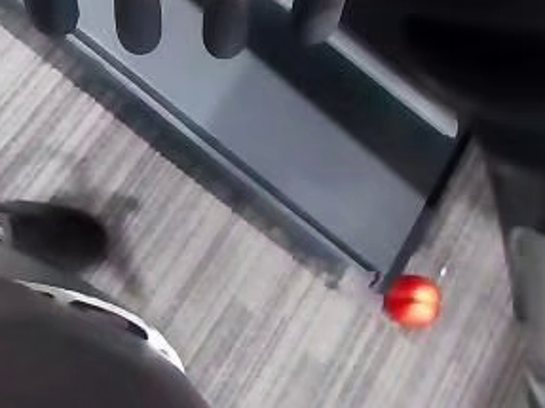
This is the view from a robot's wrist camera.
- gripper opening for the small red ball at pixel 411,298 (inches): 2.3
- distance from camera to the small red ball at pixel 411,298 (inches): 25.3
